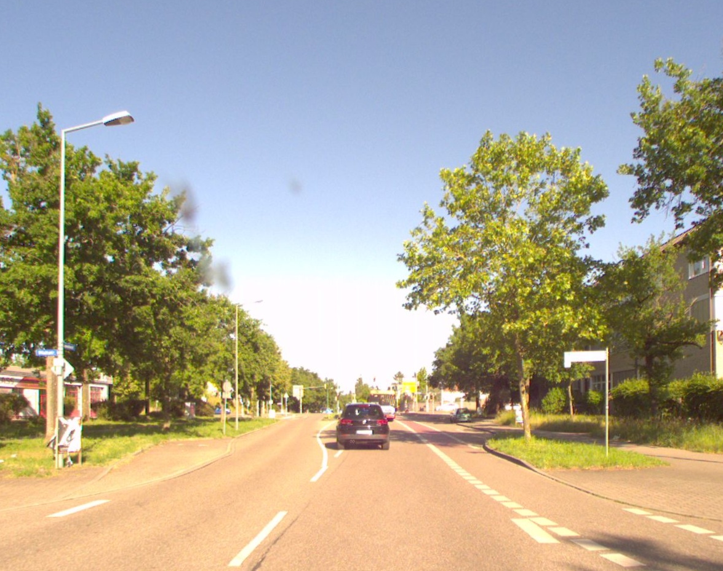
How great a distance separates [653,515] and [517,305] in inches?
453

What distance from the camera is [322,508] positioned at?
28.1 feet

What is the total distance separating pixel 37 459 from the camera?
16359 millimetres

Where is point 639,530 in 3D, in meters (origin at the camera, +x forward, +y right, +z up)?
(6.86, 3.46, -2.98)

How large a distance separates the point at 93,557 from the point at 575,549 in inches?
202

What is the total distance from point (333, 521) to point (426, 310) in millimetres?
13036

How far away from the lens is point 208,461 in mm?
16826

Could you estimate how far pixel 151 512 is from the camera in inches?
338

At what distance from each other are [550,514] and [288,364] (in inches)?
2407

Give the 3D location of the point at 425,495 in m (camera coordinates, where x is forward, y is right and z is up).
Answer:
(9.88, 1.13, -3.60)

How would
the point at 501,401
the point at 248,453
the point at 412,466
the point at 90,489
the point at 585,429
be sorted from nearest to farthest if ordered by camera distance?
1. the point at 90,489
2. the point at 412,466
3. the point at 248,453
4. the point at 585,429
5. the point at 501,401

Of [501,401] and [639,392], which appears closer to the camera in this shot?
[639,392]

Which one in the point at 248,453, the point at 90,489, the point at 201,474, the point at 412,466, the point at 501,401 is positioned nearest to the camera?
the point at 90,489

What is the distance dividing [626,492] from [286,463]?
911cm

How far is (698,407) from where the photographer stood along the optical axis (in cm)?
2721

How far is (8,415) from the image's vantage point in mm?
33526

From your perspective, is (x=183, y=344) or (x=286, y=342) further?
(x=286, y=342)

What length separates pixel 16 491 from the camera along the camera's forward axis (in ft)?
36.1

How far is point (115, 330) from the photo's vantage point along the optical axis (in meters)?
23.8

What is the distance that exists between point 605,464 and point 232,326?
3269 centimetres

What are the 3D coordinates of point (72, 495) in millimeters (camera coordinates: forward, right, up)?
(10710, -5312, -3809)

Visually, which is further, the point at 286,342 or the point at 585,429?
the point at 286,342

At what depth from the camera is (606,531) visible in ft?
22.4
